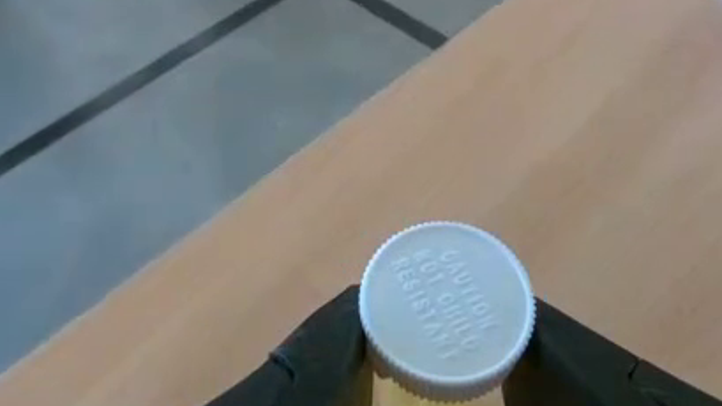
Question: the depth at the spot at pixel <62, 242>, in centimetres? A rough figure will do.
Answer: About 140cm.

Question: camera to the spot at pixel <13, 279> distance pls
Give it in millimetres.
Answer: 1355mm.

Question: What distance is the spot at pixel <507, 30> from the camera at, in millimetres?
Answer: Around 222mm.

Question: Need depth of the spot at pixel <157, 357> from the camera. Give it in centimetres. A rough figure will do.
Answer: 15cm.

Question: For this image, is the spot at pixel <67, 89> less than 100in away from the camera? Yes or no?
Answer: yes

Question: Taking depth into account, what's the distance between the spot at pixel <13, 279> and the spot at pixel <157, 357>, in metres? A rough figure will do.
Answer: 1.42m or so.

